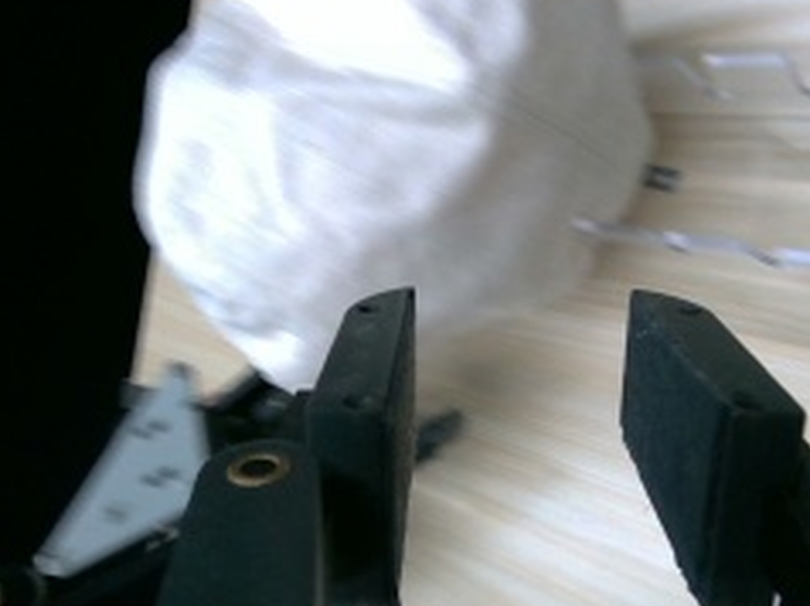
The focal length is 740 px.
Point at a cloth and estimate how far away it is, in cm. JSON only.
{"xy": [386, 114], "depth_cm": 23.4}
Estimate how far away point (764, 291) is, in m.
0.310
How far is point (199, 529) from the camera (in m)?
0.062
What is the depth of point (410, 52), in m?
0.231
